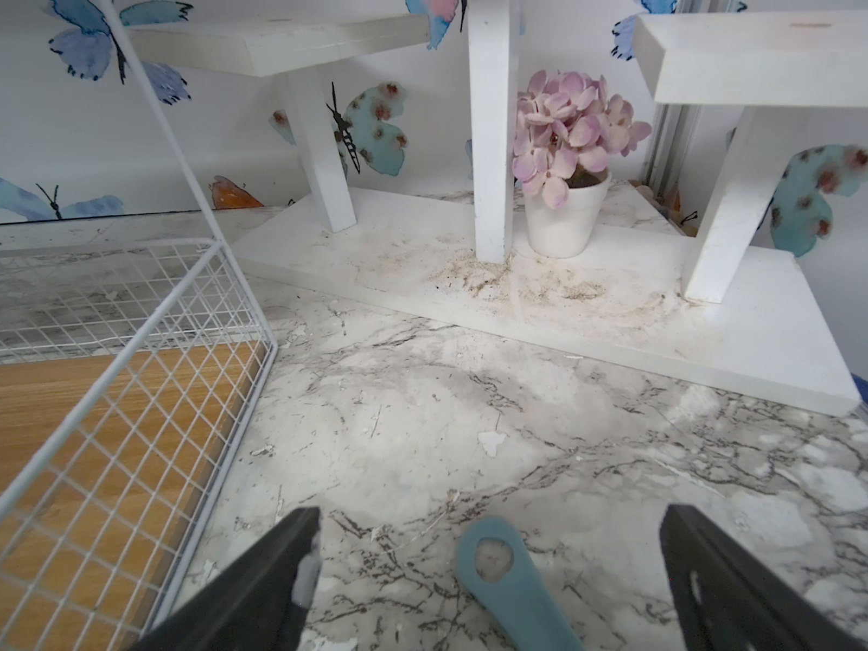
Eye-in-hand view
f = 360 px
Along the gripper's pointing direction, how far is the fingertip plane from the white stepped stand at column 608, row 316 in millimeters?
Approximately 168 millimeters
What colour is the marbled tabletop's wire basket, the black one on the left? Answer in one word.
White
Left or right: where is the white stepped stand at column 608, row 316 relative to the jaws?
Right
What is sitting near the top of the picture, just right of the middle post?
A potted plant with flowers
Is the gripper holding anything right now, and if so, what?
Nothing; its jaws look open
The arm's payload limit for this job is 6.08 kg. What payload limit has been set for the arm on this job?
The payload limit is 6.08 kg.
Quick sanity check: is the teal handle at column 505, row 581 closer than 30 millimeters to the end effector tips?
No
